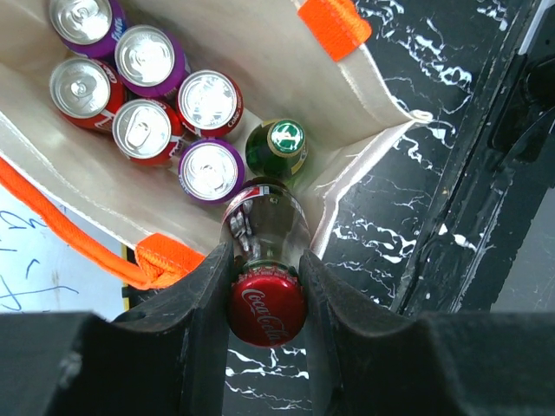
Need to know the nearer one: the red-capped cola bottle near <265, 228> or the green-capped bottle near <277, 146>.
The red-capped cola bottle
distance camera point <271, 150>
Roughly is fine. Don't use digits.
Two hundred sixty-two millimetres
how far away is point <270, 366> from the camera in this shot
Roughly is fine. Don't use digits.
Four hundred forty-eight millimetres
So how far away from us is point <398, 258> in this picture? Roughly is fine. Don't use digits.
Four hundred sixty-three millimetres
